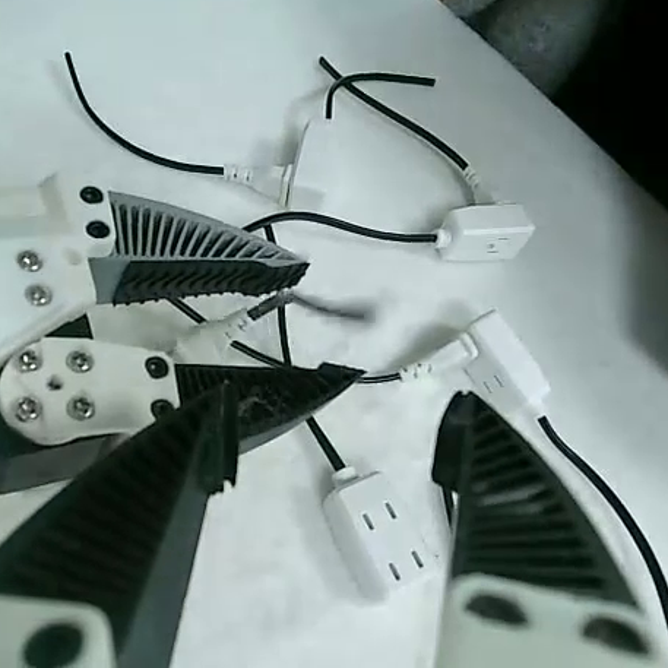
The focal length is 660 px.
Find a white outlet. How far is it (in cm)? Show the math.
Location: (380, 528)
Opposite edges: (336, 546), (407, 513)
Apparent span = √((407 - 336)² + (546 - 513)²) = 78 px
True span ≈ 3.4 cm
Depth = focal length × true span / apparent span = 660 × 3.4 / 78 = 28.8 cm
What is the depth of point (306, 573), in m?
0.286
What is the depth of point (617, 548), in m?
0.321
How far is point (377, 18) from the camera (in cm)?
50.3
